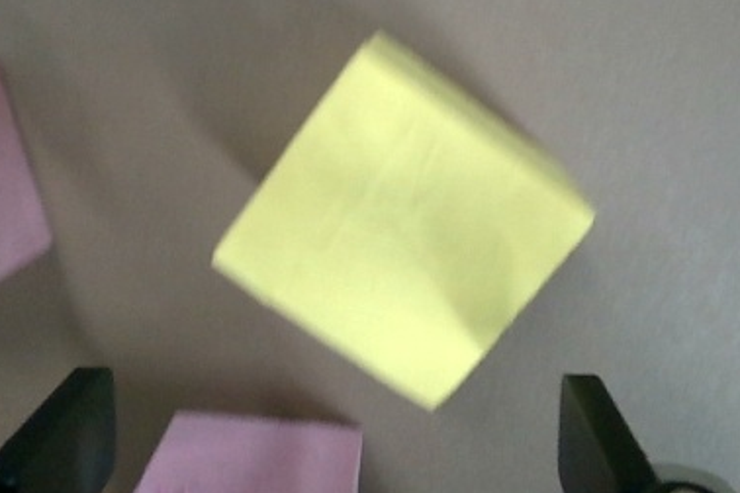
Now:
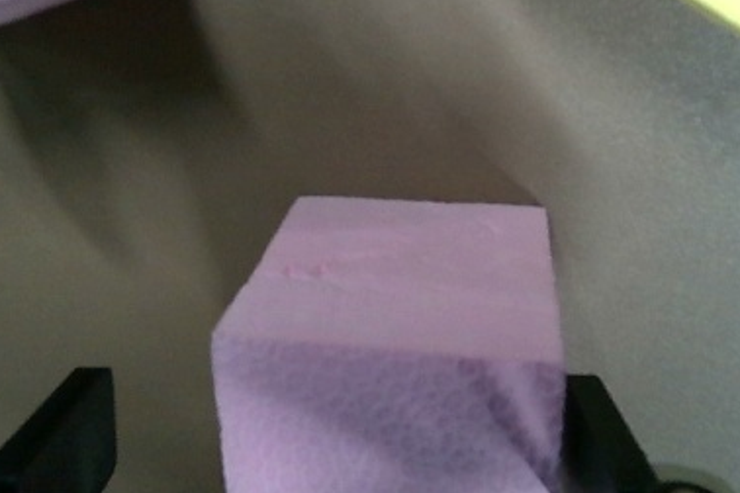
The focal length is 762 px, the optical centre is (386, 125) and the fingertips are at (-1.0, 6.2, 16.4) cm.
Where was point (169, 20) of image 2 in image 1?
[41, 280]
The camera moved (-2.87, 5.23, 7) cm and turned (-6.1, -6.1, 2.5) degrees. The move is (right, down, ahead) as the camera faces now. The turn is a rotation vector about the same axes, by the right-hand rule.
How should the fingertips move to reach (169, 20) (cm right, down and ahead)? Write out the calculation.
Match in image 1: (41, 280)
Lens distortion: small
With the camera's turn undone = (41, 280) rotated by (6.1, 6.1, -2.5) degrees = (144, 205)
Disparity in y = 205 - 20 = 185 px
Pixels from centre = 205 - 125 = 80 px
Depth = (focal length * move down - pixels from centre * move ahead) / disparity = (762 * 5.23 - 80 * 7) / 185 = (3985.26 - 560) / 185 = 3425.26 / 185 = 18.5 cm
Right of the camera = (x - centre x) * depth / focal length = (169 - 386) * 18.5 / 762 = -5.3 cm
Down from the camera = (y - centre y) * depth / focal length = (20 - 125) * 18.5 / 762 = -2.5 cm
Offset = (right, down, depth) - fingertips = (-5.3, -2.5, 18.5) - (-1.0, 6.2, 16.4) = (-4.3, -8.7, 2.1) cm
Between the fingers? no
